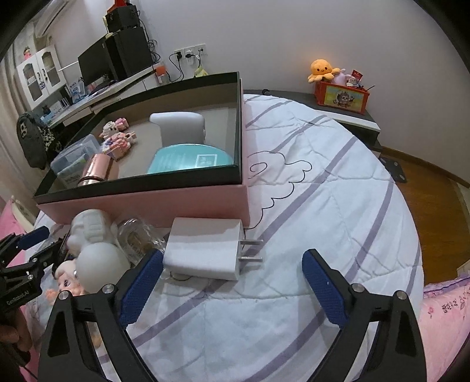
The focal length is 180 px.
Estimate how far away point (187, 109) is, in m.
0.274
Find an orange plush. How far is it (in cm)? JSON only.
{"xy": [320, 68], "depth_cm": 72.3}
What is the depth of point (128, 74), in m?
0.810
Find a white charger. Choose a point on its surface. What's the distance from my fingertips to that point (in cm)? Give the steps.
Where the fingertips would meet: pixel (233, 251), depth: about 12.9 cm
White charger: pixel (201, 247), depth: about 11.1 cm
Forward = object depth - fingertip depth = 11.1 - 12.9 = -1.8 cm
Right of the fingertips: about -2.0 cm
Down from the fingertips: about -0.8 cm
Distance = sqrt(forward^2 + right^2 + down^2) = sqrt((-1.8)^2 + (-2.0)^2 + (-0.8)^2) = 2.8 cm
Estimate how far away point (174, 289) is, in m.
0.114
